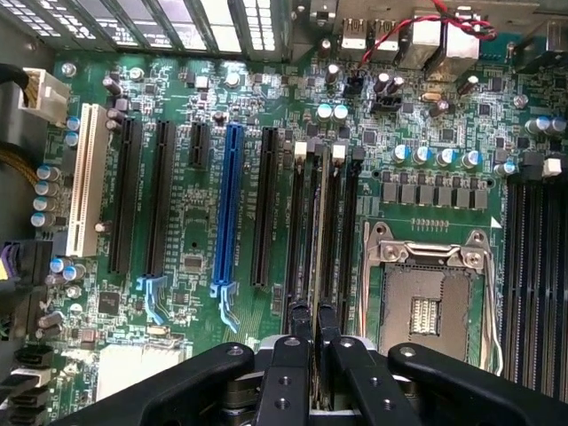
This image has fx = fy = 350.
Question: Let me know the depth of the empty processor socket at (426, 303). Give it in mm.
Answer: Looking through the camera, the empty processor socket at (426, 303) is about 197 millimeters away.

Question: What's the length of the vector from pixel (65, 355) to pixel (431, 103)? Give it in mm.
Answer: The real-world distance between pixel (65, 355) and pixel (431, 103) is approximately 261 millimeters.

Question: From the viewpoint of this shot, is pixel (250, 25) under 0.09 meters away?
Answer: No

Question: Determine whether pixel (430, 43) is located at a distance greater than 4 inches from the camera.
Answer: Yes

